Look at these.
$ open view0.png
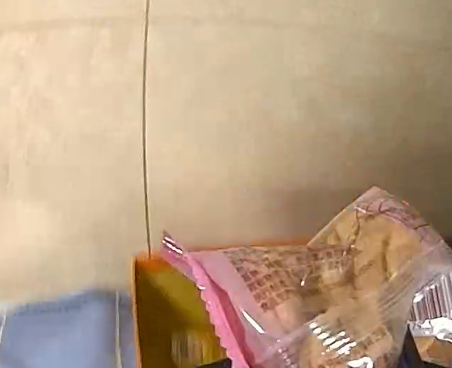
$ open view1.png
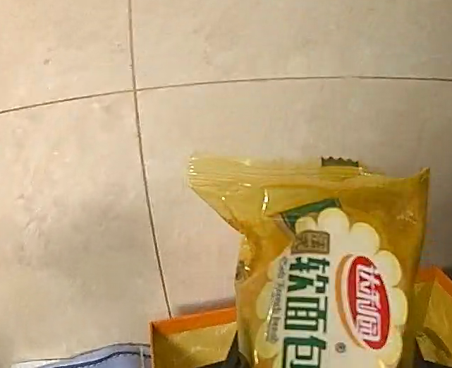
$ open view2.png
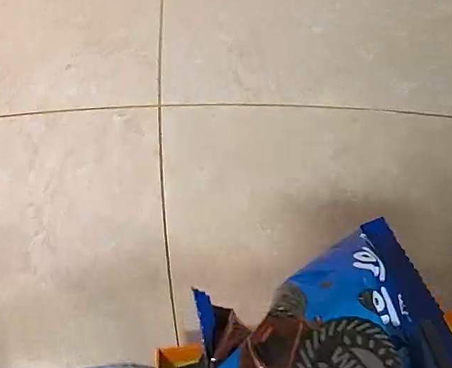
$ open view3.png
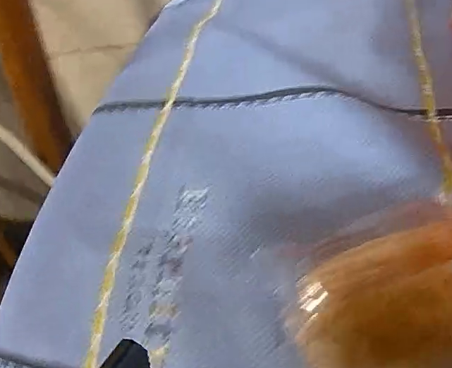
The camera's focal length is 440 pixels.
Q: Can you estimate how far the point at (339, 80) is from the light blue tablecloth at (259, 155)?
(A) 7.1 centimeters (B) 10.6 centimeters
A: (A) 7.1 centimeters
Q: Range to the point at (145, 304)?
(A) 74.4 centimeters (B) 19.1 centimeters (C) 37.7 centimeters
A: (B) 19.1 centimeters
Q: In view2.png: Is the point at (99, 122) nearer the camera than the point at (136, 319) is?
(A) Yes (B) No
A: (A) Yes
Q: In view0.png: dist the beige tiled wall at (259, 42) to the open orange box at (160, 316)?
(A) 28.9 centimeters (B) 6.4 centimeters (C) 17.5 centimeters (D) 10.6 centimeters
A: (A) 28.9 centimeters
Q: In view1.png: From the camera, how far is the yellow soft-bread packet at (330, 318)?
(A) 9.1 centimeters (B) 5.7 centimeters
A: (A) 9.1 centimeters
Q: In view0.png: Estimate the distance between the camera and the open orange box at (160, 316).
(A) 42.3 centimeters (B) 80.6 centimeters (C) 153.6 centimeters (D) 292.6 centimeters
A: (A) 42.3 centimeters
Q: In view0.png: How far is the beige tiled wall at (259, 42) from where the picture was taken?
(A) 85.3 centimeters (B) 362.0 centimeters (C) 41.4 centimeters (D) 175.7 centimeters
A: (C) 41.4 centimeters
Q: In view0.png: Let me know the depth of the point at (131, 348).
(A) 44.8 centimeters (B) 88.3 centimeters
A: (A) 44.8 centimeters
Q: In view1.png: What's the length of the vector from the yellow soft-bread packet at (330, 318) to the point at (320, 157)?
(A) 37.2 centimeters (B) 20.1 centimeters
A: (A) 37.2 centimeters
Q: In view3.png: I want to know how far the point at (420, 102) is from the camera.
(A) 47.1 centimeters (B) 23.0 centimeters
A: (B) 23.0 centimeters
